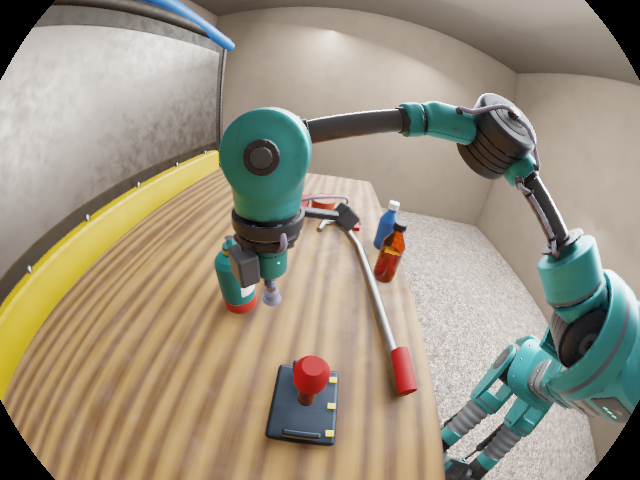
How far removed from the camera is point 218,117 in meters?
1.552

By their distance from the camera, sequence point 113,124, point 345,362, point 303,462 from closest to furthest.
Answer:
point 303,462, point 345,362, point 113,124

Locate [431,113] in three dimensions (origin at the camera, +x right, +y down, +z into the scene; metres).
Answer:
(0.122, -0.139, 0.186)

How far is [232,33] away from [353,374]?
335.9cm

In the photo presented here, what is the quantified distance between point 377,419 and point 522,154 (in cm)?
41.3

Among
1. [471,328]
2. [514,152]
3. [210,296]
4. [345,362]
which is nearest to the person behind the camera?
[514,152]

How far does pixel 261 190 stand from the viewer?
0.494ft

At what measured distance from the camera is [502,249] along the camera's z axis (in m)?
2.200

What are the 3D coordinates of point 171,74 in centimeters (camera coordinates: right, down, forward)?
(-91.3, -101.7, 81.7)

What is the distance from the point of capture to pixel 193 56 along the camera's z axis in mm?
919

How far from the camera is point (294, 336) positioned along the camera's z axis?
1.212 ft

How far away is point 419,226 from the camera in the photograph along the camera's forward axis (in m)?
2.559

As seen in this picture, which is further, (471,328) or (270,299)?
(471,328)

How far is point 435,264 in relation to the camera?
6.274ft

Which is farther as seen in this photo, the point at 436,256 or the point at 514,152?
the point at 436,256

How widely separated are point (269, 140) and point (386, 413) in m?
0.390

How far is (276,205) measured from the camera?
0.532 feet

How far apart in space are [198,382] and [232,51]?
3.176 m

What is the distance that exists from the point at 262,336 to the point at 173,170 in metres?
1.260

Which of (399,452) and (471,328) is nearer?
(399,452)

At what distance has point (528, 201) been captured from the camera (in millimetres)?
177

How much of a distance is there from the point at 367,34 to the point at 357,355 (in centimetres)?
294.9

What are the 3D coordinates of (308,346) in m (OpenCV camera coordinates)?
(-0.021, 0.192, 0.355)
